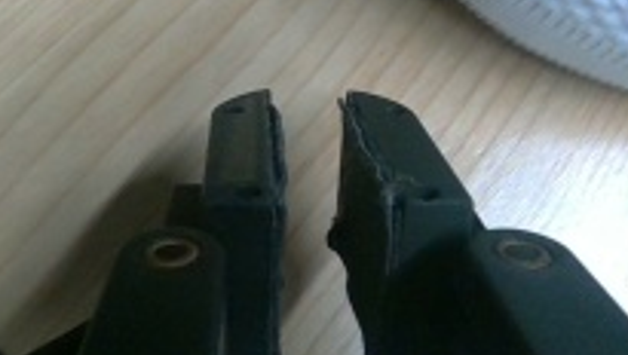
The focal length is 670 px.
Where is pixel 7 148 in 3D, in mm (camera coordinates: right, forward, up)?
(-58, 121, 5)

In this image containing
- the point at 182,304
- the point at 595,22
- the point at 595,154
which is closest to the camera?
the point at 182,304

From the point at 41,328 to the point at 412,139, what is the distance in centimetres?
7.3

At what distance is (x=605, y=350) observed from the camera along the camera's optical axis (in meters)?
0.06

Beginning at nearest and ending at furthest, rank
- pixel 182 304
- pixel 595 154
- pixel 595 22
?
1. pixel 182 304
2. pixel 595 22
3. pixel 595 154

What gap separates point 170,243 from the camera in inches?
2.86

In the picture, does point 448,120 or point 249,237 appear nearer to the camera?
point 249,237

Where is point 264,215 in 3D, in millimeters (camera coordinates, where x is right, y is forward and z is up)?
(-6, 76, -4)

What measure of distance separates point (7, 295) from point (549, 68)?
11.3 centimetres

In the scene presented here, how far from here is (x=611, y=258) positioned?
129mm

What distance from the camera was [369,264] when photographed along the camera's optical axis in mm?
84

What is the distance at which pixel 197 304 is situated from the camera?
6.4 cm

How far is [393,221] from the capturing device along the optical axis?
0.08 m

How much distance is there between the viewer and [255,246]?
0.08 metres

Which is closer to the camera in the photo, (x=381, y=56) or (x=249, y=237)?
(x=249, y=237)

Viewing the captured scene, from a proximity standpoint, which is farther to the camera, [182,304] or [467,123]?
[467,123]

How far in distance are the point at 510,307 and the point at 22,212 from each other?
0.293 feet

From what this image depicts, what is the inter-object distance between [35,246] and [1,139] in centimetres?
2.2

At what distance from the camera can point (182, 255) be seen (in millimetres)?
72

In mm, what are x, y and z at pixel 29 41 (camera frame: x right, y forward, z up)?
(-57, 127, 27)

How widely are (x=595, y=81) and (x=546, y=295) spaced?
0.08 m

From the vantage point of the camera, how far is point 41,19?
12.8 cm
